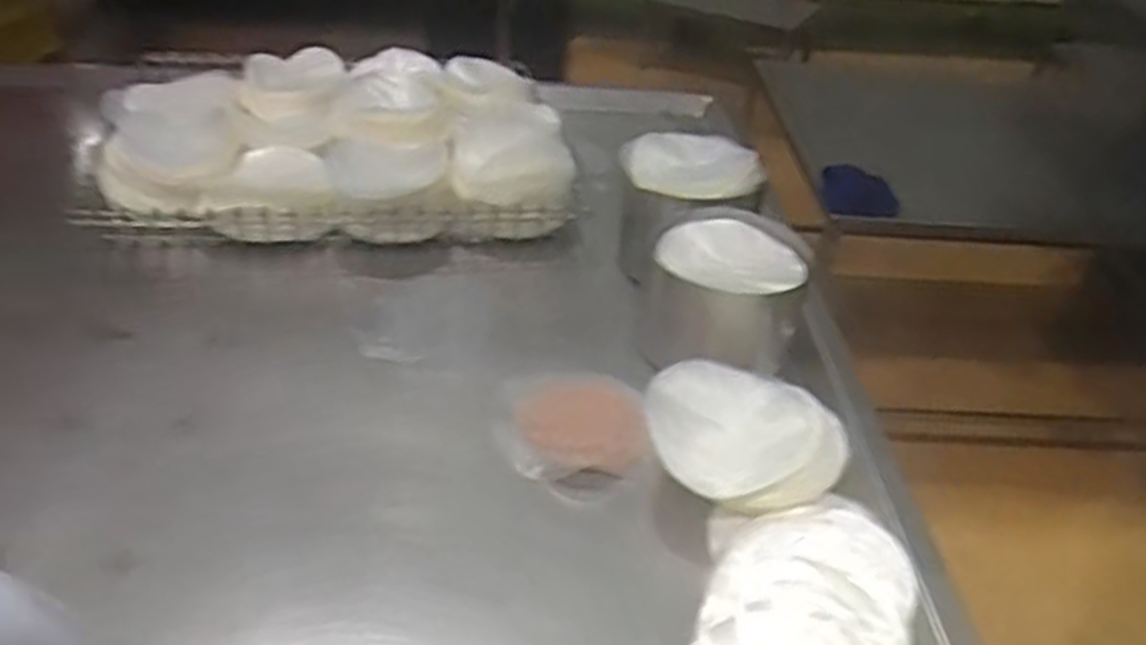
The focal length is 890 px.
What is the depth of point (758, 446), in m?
0.647
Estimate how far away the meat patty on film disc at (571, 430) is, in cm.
72.1
